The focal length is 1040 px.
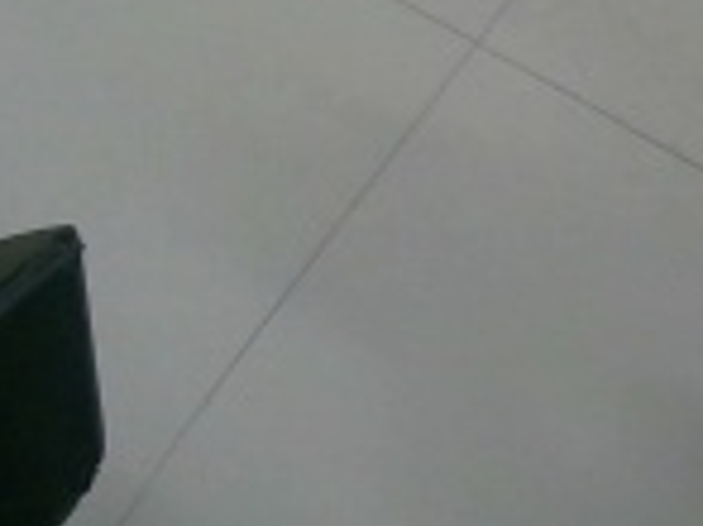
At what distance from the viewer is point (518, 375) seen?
6.35 inches

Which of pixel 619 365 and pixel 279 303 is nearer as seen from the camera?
pixel 619 365

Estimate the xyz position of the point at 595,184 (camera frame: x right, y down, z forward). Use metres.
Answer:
(0.040, -0.013, 0.167)

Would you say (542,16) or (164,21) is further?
(164,21)

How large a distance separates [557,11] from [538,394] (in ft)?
0.221

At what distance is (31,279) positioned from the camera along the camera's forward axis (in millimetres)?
90

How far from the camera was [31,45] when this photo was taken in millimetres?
210

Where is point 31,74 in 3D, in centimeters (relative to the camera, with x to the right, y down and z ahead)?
(-6.0, -3.6, 20.7)

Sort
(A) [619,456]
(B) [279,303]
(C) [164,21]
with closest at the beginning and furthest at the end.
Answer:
(A) [619,456] → (B) [279,303] → (C) [164,21]

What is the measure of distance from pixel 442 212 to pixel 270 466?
0.049 meters

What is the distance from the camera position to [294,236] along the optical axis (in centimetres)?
18.0

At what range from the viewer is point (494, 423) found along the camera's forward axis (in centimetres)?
16.0

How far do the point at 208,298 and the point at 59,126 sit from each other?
0.157ft

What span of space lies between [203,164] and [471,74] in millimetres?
50

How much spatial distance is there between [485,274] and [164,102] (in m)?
0.070

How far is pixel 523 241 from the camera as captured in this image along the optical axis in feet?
0.550

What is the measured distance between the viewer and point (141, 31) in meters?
0.203

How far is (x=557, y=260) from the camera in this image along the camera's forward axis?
165 millimetres

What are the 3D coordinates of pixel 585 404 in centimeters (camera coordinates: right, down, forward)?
(3.6, 2.2, 15.7)

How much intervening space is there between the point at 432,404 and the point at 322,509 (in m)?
0.023

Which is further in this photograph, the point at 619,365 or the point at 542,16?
the point at 542,16

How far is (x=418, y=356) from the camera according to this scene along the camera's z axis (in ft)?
0.549

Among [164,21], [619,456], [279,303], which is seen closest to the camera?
[619,456]
